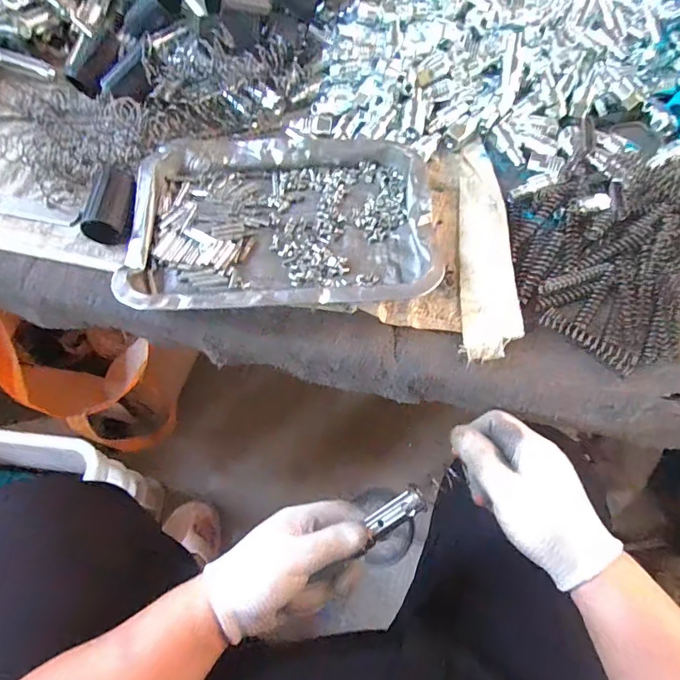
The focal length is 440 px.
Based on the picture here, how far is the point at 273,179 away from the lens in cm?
42.6

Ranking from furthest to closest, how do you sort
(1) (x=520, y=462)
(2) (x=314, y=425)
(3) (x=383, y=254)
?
(2) (x=314, y=425)
(3) (x=383, y=254)
(1) (x=520, y=462)

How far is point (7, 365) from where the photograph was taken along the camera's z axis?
2.079ft

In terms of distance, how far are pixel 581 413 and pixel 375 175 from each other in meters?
0.274

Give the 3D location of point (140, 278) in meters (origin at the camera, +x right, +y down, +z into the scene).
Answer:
(-0.165, -0.051, 0.365)

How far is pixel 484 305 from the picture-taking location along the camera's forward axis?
357 millimetres

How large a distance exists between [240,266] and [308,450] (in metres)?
0.630

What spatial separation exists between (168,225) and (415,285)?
0.736 ft

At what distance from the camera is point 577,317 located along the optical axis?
13.98 inches

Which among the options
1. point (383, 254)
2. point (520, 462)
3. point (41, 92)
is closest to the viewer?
point (520, 462)

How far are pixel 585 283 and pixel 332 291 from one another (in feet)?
0.704

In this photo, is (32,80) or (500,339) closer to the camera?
(500,339)

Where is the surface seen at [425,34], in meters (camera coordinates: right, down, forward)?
(0.094, -0.336, 0.485)

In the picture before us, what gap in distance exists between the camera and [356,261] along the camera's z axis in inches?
14.95

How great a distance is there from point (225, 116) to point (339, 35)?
0.549 ft

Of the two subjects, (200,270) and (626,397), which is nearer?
(626,397)

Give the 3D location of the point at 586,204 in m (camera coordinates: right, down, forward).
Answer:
(0.223, -0.123, 0.399)

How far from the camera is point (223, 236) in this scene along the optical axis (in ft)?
1.273

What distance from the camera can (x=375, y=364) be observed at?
0.349 meters

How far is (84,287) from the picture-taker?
0.376 metres

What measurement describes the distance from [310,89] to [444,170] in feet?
0.569

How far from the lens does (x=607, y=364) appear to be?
1.104 ft

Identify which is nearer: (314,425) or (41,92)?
(41,92)
